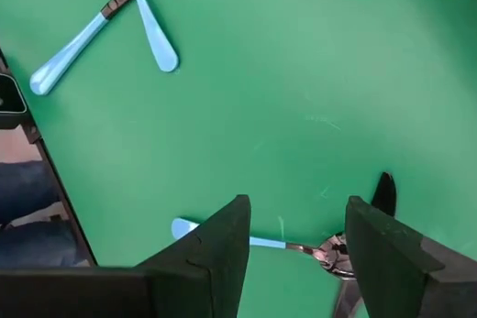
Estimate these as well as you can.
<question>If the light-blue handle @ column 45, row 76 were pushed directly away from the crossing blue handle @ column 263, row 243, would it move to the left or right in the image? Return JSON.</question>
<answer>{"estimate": "left"}</answer>
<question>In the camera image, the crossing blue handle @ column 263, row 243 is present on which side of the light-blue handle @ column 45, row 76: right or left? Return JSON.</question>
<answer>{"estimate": "right"}</answer>
